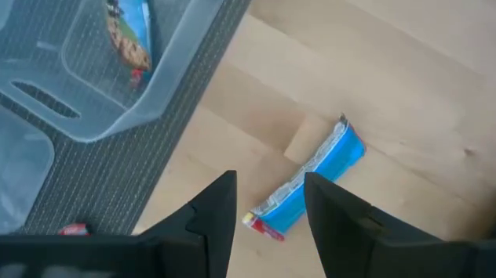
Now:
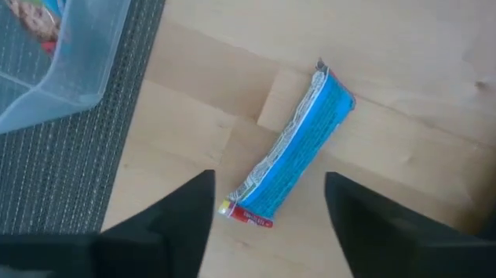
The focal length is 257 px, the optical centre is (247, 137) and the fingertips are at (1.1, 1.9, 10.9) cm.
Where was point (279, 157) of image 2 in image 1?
[299, 185]
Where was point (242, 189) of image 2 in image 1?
[264, 206]
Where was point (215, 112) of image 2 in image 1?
[251, 140]
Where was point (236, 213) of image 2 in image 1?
[256, 225]
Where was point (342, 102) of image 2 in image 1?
[355, 150]
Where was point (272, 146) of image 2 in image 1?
[293, 175]
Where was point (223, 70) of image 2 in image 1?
[263, 108]
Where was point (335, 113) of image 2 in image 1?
[349, 157]
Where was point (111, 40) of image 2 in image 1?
[178, 71]
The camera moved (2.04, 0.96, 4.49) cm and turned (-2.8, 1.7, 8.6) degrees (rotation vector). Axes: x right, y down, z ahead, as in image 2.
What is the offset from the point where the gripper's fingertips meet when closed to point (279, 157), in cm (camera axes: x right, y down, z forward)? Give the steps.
Match in image 1: (299, 185)
Lens distortion: small, but the shift is too small to rely on once the turn is undone
Depth by eye ~ 17.5 cm
Right of the camera = (x - centre x) * depth / focal length = (279 - 247) * 17.5 / 257 = 2.2 cm
Down from the camera = (y - centre y) * depth / focal length = (157 - 137) * 17.5 / 257 = 1.4 cm
Offset = (right, down, depth) - fingertips = (2.2, 1.4, 17.5) - (1.1, 1.9, 10.9) = (1.1, -0.5, 6.6) cm
If I closed now, would that point be between the fingertips? no
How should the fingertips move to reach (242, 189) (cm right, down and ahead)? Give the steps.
Match in image 1: (264, 206)
Lens distortion: small
Corrected for the turn = (264, 206) rotated by (2.8, -1.7, -8.6) degrees = (265, 190)
Disparity in x = 265 - 242 = 23 px
Pixels from centre = 265 - 247 = 18 px
Depth = (focal length * move right - pixels from centre * move ahead) / disparity = (257 * 2.04 - 18 * 4.49) / 23 = (524.28 - 80.82) / 23 = 443.46 / 23 = 19.3 cm
Right of the camera = (x - centre x) * depth / focal length = (242 - 247) * 19.3 / 257 = -0.4 cm
Down from the camera = (y - centre y) * depth / focal length = (189 - 137) * 19.3 / 257 = 3.9 cm
Offset = (right, down, depth) - fingertips = (-0.4, 3.9, 19.3) - (1.1, 1.9, 10.9) = (-1.5, 2.0, 8.4) cm
If I closed now, would that point be between the fingertips? no
